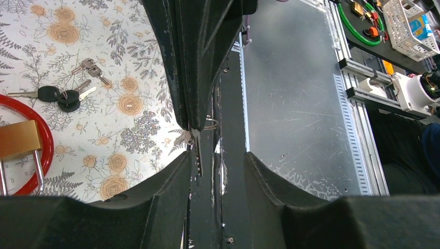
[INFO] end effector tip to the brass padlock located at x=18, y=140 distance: 31 cm.
